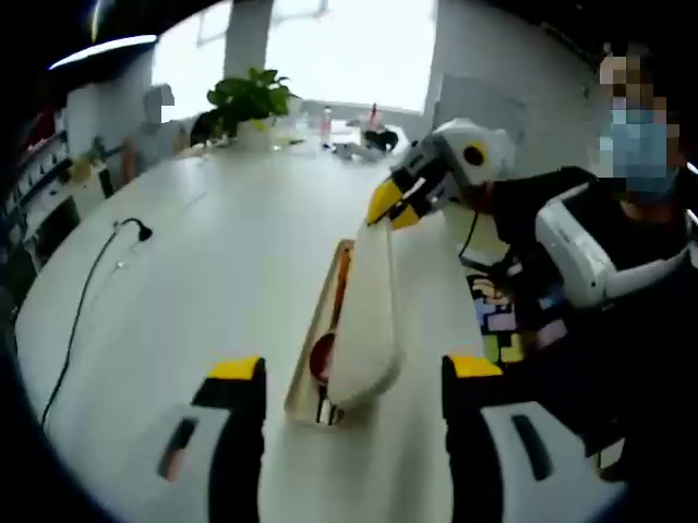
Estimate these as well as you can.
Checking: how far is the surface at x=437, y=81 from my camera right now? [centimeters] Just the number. 165
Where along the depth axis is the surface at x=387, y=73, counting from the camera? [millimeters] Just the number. 1709
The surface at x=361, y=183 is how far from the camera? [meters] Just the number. 0.56
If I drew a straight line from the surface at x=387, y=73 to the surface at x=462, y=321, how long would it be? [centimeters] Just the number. 242
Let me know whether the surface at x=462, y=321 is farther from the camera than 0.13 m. Yes.
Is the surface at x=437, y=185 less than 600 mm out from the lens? Yes.
